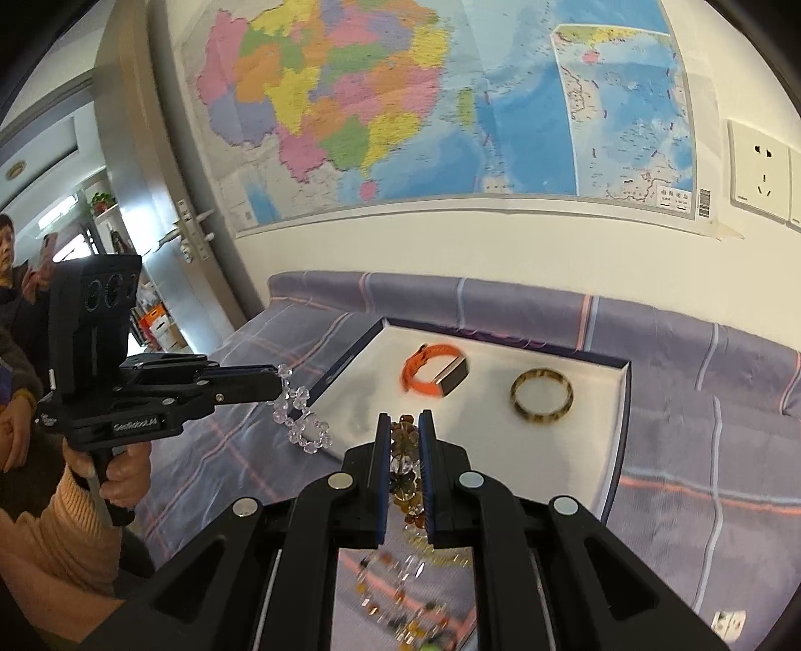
Seen by the camera, which item is not farther left, the map or the orange watch?
[1] the orange watch [2] the map
1
Which arrow key, left or right, moves a cursor on this image from the map toward the orange watch?
[1] left [2] right
2
Which of the map or the orange watch leaves more empty space between itself and the bottom of the image?
[1] the map [2] the orange watch
1
